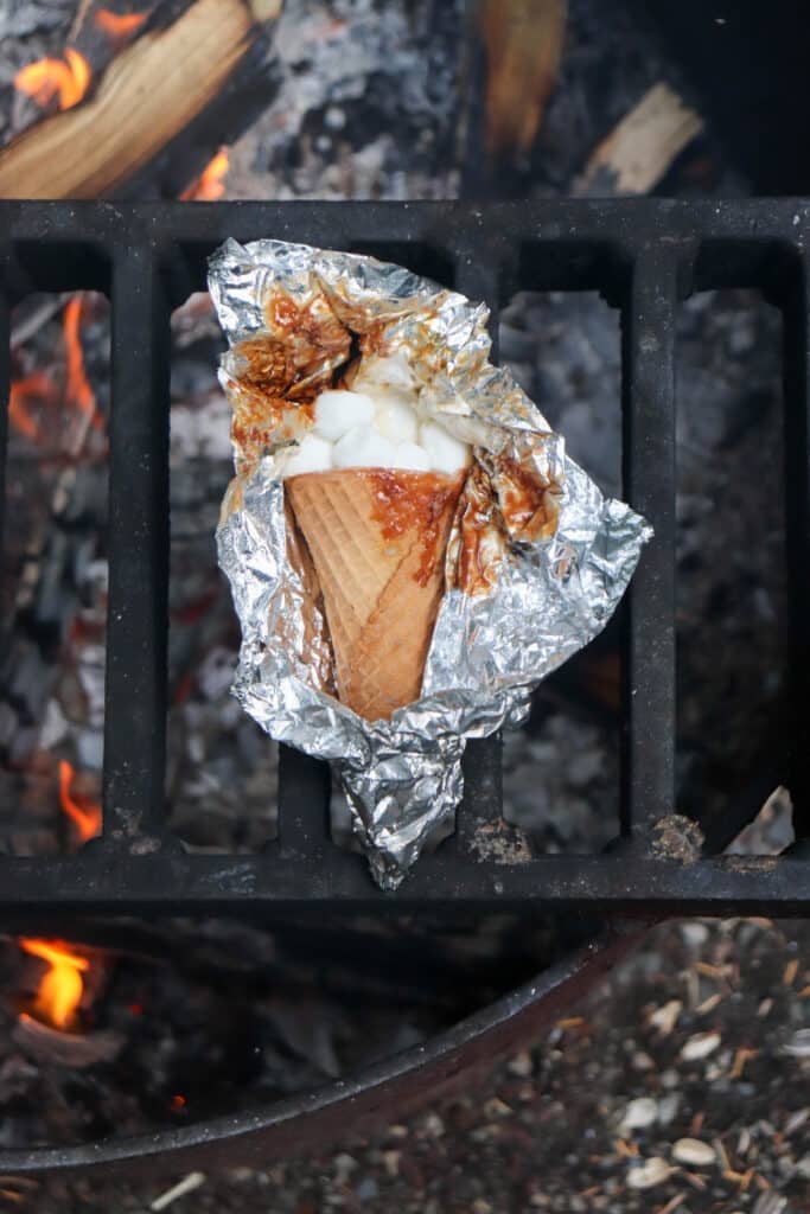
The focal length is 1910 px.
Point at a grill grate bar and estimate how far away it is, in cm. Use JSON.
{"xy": [138, 548], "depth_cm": 87.2}
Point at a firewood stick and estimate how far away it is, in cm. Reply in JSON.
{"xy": [641, 146], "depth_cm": 109.3}
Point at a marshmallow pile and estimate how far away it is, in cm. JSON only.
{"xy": [375, 427], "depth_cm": 82.9}
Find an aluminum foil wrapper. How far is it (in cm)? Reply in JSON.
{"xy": [491, 561], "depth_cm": 83.3}
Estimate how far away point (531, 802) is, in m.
1.054
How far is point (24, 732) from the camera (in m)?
1.068
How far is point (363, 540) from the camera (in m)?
0.821
